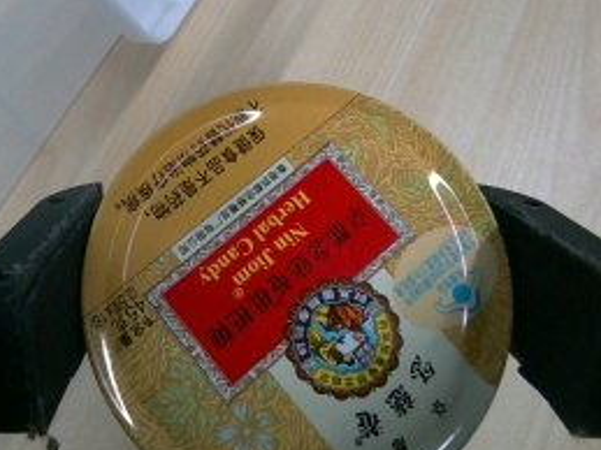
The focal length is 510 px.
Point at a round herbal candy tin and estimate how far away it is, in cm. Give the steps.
Pixel: (298, 281)
Opposite edges: (84, 271), (507, 271)
Apparent size = 507 − 84 = 423 px
True size ≈ 6.5 cm
Depth = focal length × true size / apparent size = 510 × 6.5 / 423 = 7.8 cm
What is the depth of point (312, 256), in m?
0.076
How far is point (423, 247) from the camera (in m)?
0.076
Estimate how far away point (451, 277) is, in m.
0.075
